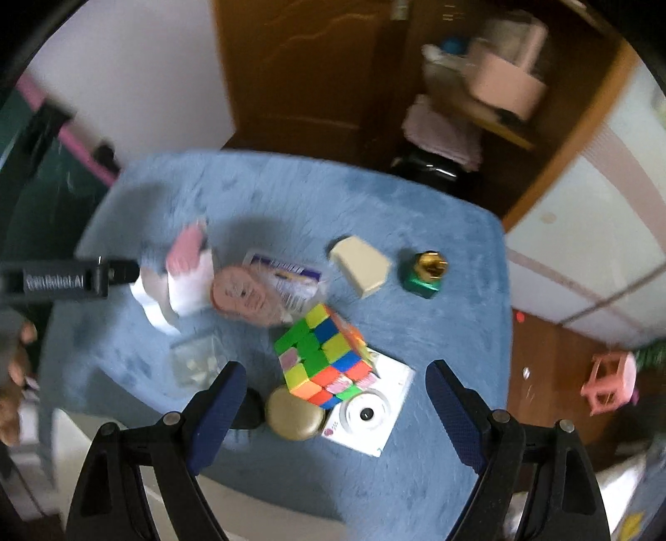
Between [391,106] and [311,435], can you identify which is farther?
[391,106]

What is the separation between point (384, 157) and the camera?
1.18 m

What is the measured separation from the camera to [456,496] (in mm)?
187

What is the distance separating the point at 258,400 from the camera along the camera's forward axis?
0.21 metres

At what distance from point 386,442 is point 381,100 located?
1.20 metres

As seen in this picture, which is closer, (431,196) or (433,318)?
(433,318)

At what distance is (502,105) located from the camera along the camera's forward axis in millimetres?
394

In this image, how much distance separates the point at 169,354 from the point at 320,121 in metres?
1.25

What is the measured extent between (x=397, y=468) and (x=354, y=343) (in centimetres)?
14.1

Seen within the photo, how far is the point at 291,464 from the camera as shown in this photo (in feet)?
0.65

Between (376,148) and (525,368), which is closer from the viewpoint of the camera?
(525,368)

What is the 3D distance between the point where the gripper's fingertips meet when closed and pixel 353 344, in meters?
0.05

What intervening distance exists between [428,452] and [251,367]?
0.633 ft

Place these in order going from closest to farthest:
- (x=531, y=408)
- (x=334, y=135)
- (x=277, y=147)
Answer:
(x=531, y=408) < (x=334, y=135) < (x=277, y=147)

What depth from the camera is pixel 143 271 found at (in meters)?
0.18

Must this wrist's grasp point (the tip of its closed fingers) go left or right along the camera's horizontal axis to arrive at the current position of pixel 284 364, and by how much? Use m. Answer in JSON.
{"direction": "left", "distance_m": 0.040}

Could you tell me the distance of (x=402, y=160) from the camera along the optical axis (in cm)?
83.0

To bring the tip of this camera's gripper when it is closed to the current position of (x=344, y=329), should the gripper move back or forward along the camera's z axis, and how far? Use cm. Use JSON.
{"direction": "forward", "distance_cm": 6.0}

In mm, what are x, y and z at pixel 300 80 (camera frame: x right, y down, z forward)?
(-165, -964, 852)

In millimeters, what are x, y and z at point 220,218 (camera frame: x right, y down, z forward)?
(-144, -94, 285)

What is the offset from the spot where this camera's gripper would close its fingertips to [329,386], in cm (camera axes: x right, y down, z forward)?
(-0.7, 2.9, 4.7)

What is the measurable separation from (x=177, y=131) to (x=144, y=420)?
111.2cm

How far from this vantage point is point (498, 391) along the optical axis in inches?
9.01

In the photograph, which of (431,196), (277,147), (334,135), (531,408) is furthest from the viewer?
(277,147)

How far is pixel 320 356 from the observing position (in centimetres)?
17.1

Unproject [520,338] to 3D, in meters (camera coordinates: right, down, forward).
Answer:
(0.837, 0.198, 0.947)

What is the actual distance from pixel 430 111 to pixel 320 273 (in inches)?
33.80
